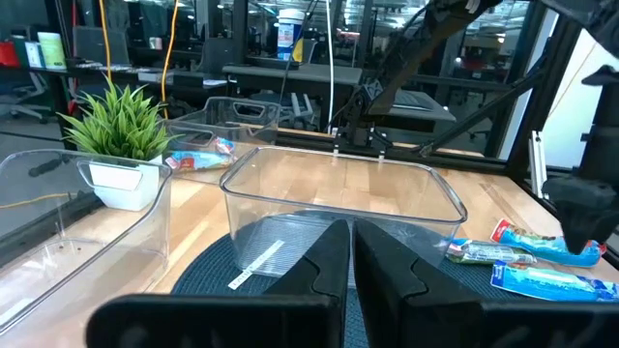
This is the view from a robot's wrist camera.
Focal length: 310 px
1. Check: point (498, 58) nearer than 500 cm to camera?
yes
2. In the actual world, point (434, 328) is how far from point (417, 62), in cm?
62.0
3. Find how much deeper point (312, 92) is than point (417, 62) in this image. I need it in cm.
44.3
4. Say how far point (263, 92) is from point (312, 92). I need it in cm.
19.8
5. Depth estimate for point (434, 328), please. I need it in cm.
4.6
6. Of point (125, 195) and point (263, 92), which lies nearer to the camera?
point (125, 195)
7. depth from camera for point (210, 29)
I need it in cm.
208.4
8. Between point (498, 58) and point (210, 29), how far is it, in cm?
223.1
